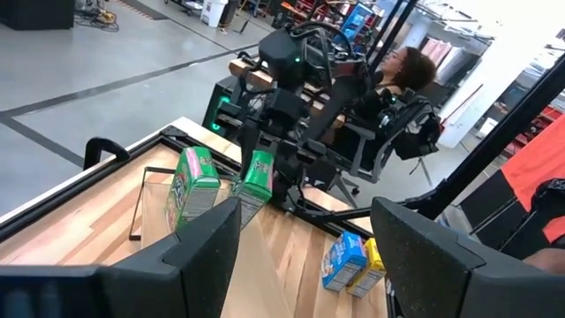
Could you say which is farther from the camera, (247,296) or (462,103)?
(462,103)

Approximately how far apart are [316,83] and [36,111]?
2.36 metres

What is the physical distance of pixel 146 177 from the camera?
49.5 cm

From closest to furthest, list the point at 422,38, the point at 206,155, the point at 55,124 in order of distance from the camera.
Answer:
the point at 206,155 → the point at 55,124 → the point at 422,38

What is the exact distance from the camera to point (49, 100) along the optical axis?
216.0 centimetres

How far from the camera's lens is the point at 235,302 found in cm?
38.8

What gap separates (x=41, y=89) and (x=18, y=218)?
236.4 centimetres

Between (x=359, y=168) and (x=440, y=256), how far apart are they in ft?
4.48

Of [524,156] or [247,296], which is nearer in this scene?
[247,296]

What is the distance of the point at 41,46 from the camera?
8.941 ft

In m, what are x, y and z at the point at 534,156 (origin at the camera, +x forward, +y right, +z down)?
(3.387, 2.999, -0.056)

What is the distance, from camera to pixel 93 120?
219.6 cm

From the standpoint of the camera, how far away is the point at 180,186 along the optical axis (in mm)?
383

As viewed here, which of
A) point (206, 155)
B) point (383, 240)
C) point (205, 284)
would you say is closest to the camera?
point (205, 284)

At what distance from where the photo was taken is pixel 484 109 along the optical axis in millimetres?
4711

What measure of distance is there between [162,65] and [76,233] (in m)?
3.49

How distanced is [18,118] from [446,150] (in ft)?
18.52

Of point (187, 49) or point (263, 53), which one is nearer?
point (263, 53)

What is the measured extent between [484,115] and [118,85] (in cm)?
544.3

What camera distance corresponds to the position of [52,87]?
229.9 cm

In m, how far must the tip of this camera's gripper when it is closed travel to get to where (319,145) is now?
0.36

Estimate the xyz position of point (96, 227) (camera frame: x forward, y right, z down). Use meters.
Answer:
(0.547, -0.362, 0.127)

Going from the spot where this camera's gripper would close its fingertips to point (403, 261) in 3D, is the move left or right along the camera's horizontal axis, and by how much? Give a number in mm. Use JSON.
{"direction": "right", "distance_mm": 25}

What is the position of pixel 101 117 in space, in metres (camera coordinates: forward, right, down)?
(2.257, -1.459, -0.346)

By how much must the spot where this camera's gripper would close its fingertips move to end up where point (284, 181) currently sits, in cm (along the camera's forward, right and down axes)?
(67.1, -0.9, 3.5)

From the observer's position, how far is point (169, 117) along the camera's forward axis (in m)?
2.69

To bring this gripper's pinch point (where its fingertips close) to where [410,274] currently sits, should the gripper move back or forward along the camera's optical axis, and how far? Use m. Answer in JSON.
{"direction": "back", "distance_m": 0.030}
